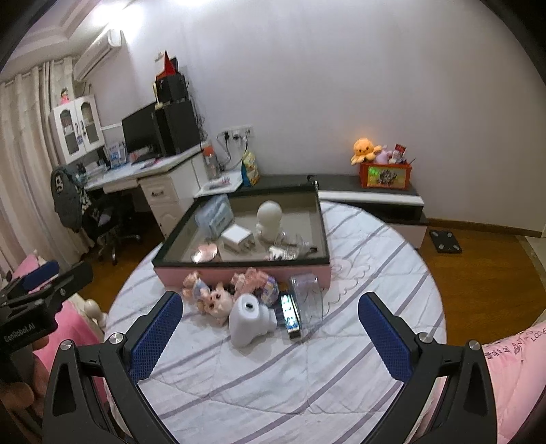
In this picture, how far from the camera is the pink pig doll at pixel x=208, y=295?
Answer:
256 mm, roughly.
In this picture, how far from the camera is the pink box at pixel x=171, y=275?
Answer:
312 mm, roughly.
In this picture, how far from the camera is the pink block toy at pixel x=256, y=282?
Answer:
259 mm, roughly.
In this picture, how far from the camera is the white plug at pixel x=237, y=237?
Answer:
374 mm, roughly.
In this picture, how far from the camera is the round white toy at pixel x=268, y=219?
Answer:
359 mm, roughly.
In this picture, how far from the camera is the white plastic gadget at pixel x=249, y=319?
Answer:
218 mm, roughly.
